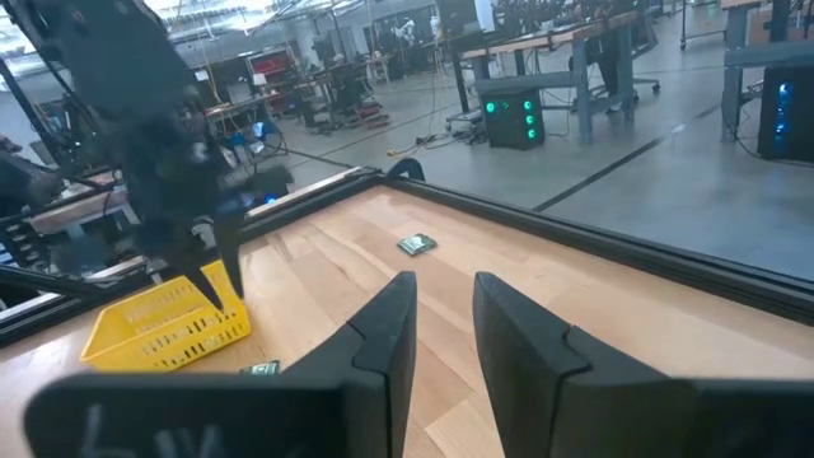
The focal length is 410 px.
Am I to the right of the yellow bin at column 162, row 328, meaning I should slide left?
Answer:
yes
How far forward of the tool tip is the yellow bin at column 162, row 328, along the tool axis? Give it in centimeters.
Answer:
23.6 centimeters
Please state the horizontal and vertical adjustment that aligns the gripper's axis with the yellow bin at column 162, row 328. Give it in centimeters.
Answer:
24.6 centimeters left, then 17.3 centimeters down
